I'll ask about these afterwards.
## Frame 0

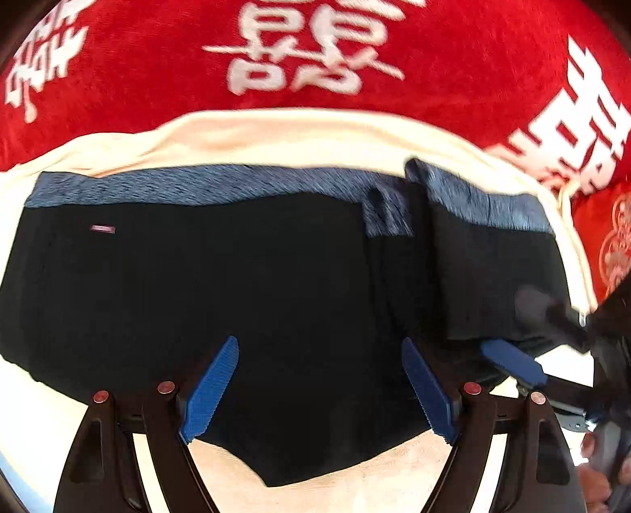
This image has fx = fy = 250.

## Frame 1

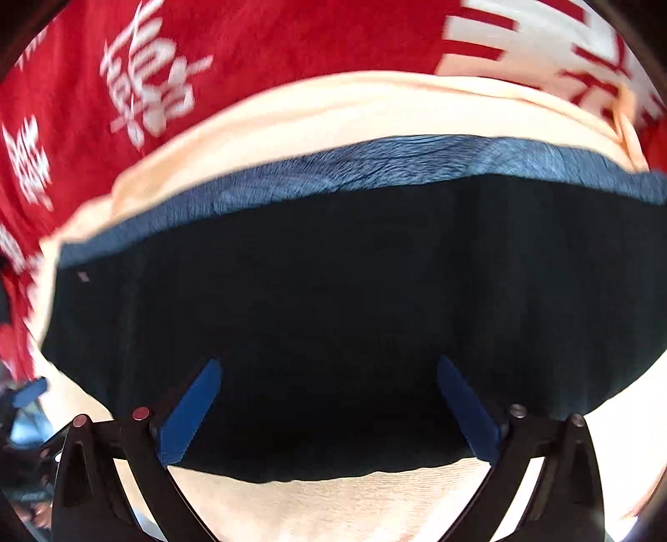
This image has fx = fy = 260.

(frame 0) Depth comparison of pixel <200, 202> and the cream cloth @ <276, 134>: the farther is the cream cloth @ <276, 134>.
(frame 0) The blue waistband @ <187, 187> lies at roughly 0.167 meters from the camera.
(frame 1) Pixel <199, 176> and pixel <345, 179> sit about 0.146 meters from each other.
